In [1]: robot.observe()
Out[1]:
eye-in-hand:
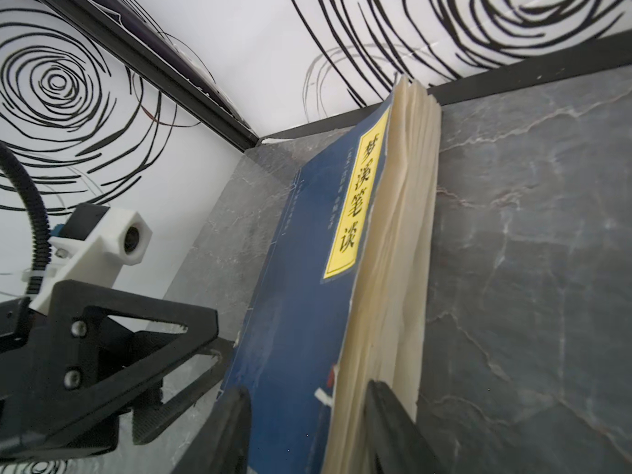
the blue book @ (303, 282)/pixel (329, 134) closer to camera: the blue book @ (303, 282)
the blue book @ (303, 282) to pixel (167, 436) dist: 18.2 centimetres
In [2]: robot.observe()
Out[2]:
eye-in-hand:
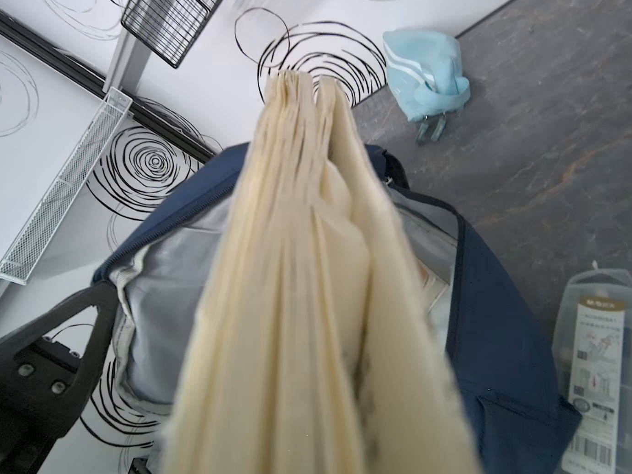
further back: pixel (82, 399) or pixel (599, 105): pixel (599, 105)
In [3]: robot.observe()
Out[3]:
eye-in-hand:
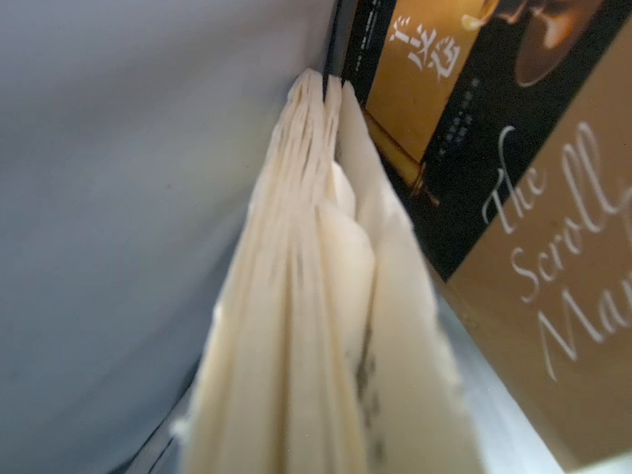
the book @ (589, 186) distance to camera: 7.9 centimetres
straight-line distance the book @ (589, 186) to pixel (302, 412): 8.5 centimetres
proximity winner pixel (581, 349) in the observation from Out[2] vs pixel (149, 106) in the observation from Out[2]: pixel (581, 349) in the observation from Out[2]
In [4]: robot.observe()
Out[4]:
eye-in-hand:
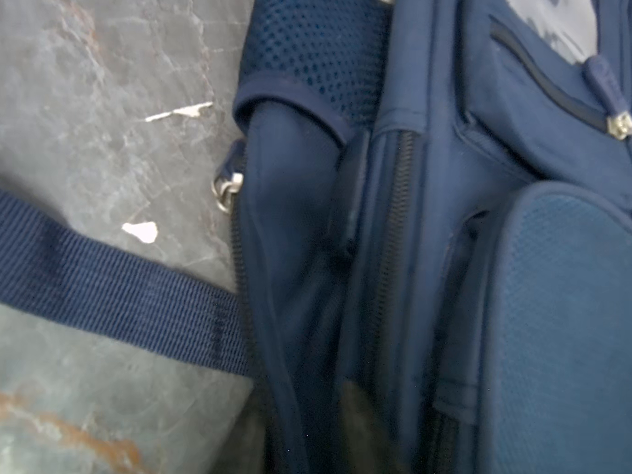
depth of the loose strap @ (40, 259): 8.7 centimetres
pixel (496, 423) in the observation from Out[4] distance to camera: 8.3 centimetres
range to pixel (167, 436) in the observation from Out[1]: 24.4 centimetres
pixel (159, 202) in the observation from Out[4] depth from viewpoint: 10.5 centimetres
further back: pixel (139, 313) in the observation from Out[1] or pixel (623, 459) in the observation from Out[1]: pixel (139, 313) in the observation from Out[1]
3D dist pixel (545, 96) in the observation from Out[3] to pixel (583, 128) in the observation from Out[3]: 1.3 centimetres
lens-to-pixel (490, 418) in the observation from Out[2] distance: 19.5 centimetres
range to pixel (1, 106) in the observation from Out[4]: 8.6 centimetres
